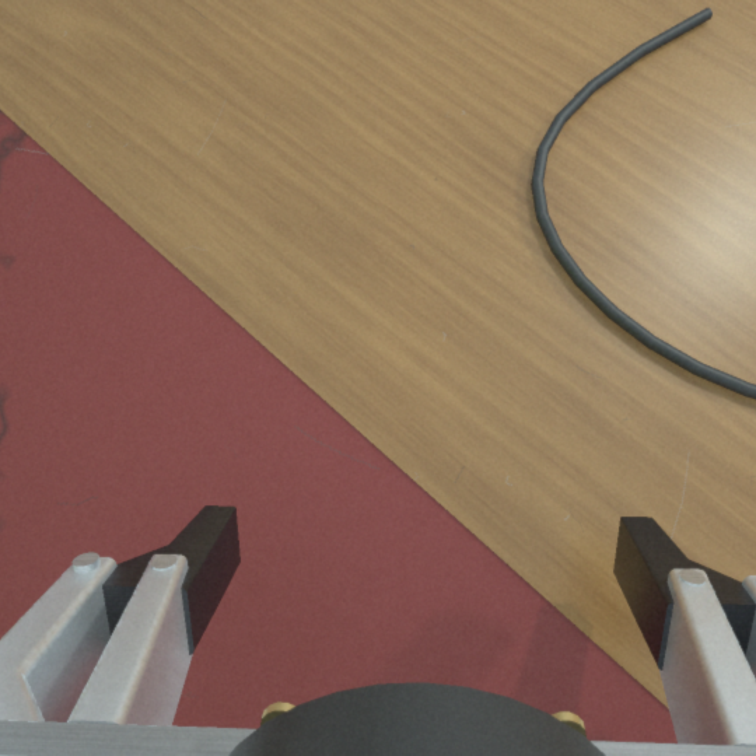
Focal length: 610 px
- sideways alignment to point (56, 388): Left 4.5 in.
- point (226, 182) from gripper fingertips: 5.5 in.
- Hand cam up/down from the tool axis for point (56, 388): Up.
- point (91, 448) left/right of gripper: Left.
